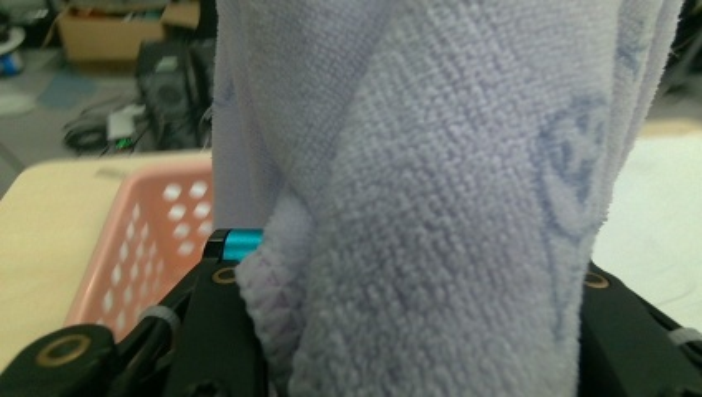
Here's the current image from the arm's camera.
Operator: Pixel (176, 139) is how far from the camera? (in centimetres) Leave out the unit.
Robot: 130.5
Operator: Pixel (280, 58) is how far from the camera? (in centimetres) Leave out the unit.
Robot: 7.3
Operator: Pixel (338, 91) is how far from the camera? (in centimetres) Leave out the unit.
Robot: 6.9
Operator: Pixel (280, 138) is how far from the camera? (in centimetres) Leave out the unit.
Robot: 7.6
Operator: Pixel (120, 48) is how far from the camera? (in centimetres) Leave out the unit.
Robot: 203.2
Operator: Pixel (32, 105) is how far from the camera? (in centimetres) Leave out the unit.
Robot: 189.1
